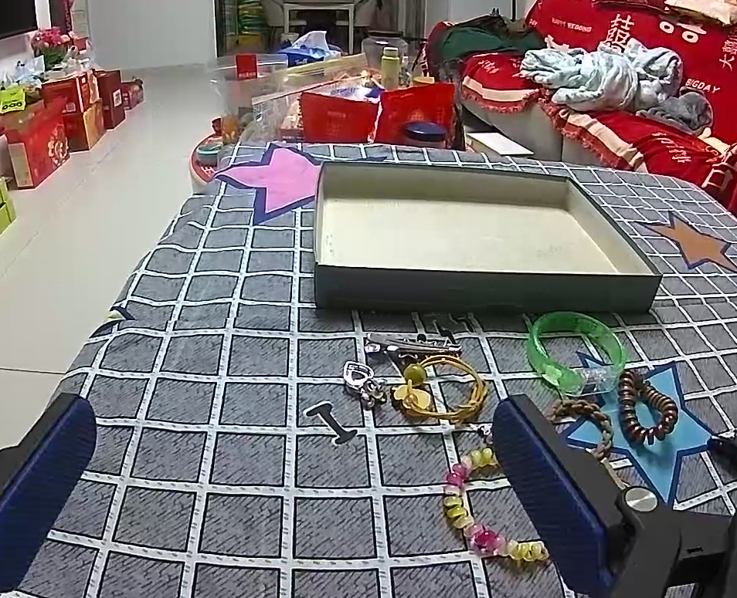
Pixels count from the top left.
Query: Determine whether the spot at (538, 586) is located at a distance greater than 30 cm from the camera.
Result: no
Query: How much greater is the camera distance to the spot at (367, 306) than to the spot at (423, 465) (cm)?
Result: 10.3 cm
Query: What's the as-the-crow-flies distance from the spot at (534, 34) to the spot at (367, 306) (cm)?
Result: 313.4 cm
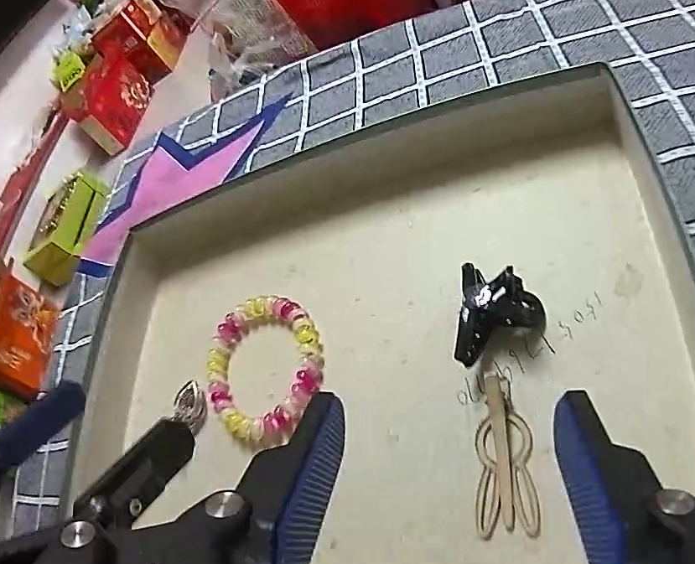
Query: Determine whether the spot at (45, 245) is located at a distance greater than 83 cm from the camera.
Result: yes
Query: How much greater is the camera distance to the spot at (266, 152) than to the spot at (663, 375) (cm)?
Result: 20.1 cm
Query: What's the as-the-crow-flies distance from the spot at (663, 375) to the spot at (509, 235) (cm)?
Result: 8.8 cm
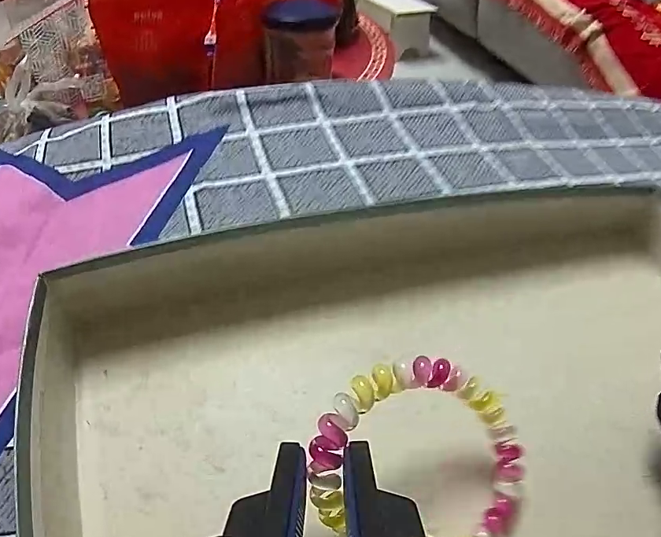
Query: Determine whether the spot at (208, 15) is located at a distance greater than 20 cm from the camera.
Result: yes
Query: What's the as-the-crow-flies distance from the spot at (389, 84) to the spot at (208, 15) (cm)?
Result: 30.7 cm
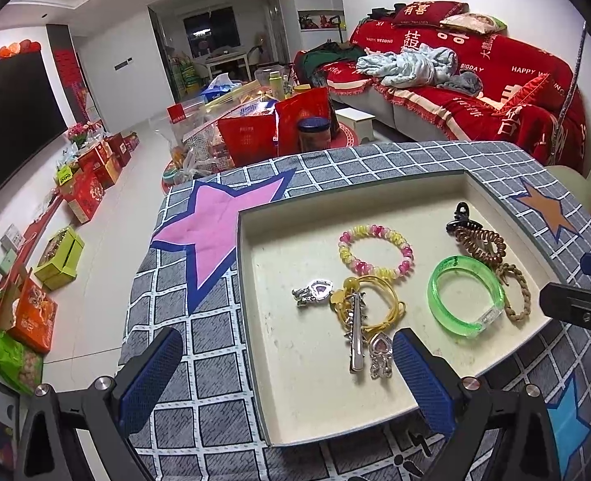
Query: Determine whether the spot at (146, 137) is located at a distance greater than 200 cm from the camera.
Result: yes
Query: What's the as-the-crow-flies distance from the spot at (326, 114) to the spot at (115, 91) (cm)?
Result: 451.6 cm
